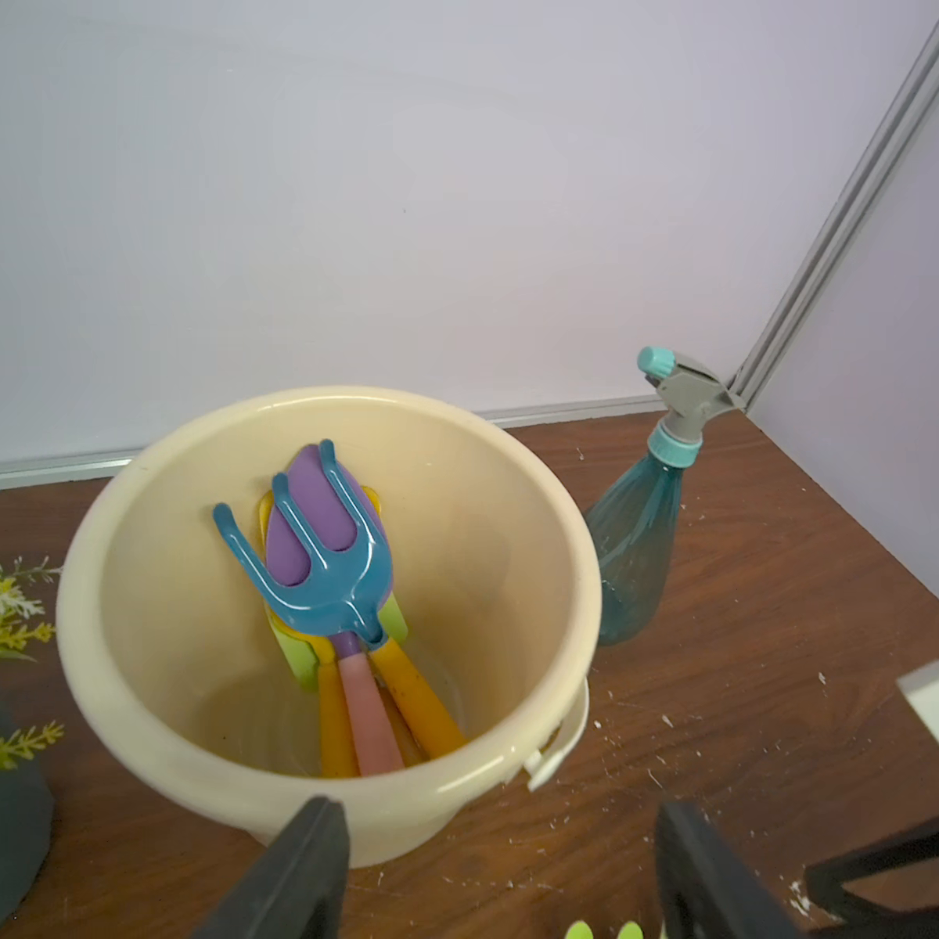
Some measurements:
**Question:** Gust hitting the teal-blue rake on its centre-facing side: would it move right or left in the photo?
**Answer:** left

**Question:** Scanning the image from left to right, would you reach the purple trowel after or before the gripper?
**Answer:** before

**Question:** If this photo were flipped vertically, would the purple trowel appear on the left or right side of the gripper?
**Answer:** left

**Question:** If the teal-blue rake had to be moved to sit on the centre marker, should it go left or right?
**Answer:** right

